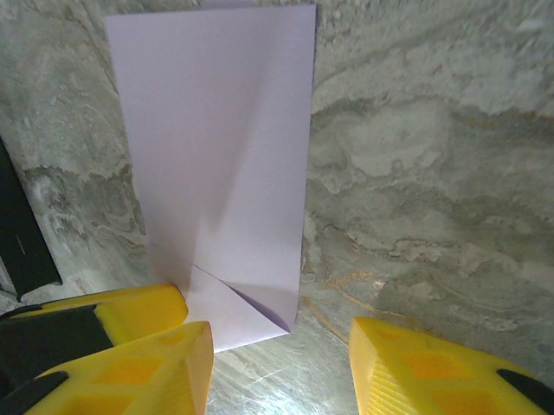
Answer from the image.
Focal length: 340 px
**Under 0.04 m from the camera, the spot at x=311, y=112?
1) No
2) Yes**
1) No

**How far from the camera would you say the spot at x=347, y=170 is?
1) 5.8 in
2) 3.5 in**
2) 3.5 in

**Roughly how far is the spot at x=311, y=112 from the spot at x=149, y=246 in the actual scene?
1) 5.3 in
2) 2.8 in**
1) 5.3 in

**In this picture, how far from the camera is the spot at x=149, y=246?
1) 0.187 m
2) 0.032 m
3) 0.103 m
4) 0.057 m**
1) 0.187 m

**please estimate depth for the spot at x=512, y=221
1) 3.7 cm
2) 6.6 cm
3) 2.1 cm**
2) 6.6 cm

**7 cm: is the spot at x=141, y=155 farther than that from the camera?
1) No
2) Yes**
2) Yes

